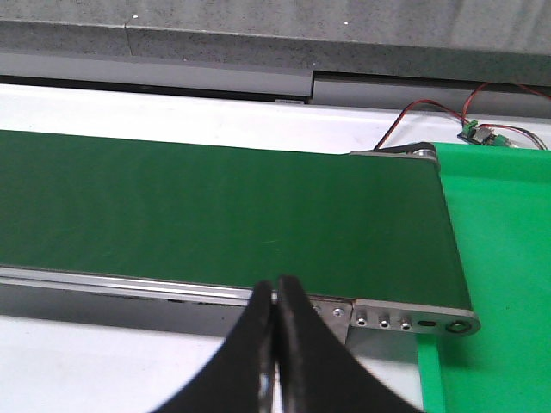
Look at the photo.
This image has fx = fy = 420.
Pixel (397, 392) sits 0.304 meters from the camera.
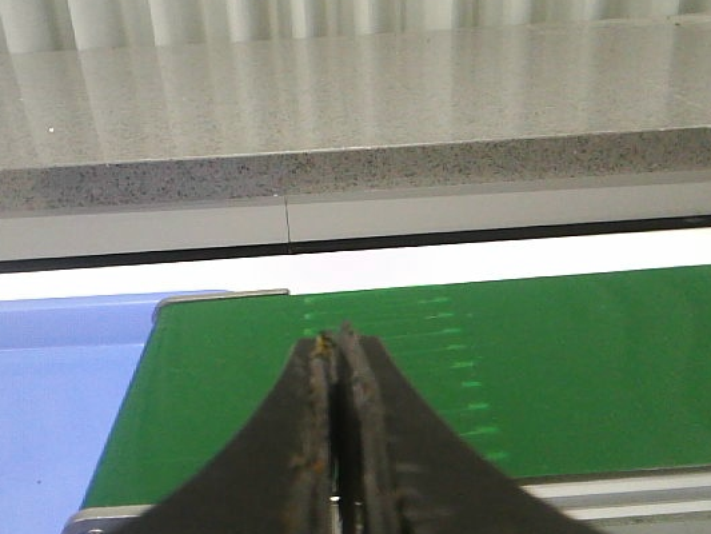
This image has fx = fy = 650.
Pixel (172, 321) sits 0.364 meters from the camera.
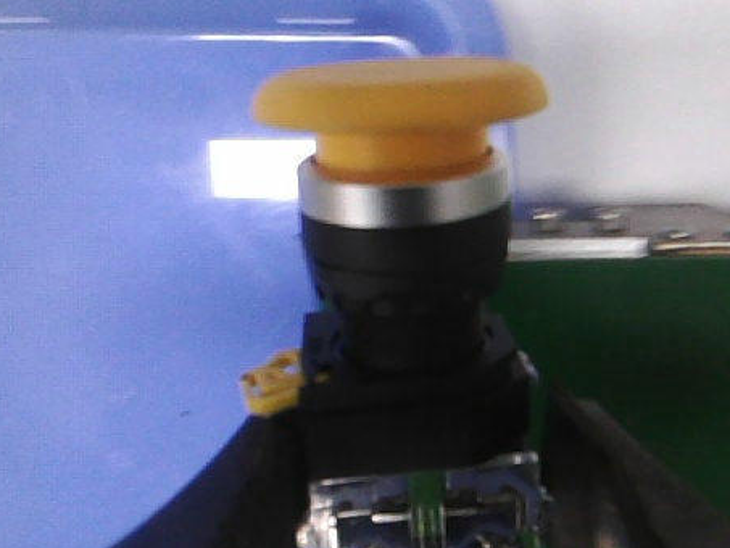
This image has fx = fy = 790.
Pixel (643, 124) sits 0.234 meters from the camera.
